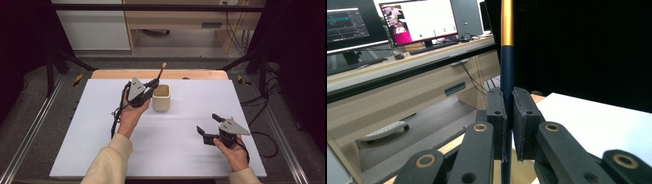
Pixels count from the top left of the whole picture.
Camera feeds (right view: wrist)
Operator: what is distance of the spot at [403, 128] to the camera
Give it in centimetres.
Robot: 172 cm or so.
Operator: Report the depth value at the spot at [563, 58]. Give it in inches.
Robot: Approximately 43 in.
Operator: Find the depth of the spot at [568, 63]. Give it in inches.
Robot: The spot at [568, 63] sits about 42 in away.
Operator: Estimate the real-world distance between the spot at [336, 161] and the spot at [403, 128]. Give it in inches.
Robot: It's about 27 in.
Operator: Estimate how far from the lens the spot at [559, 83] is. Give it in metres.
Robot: The depth is 1.19 m.
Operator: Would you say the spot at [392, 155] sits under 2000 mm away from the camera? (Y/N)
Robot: Y.
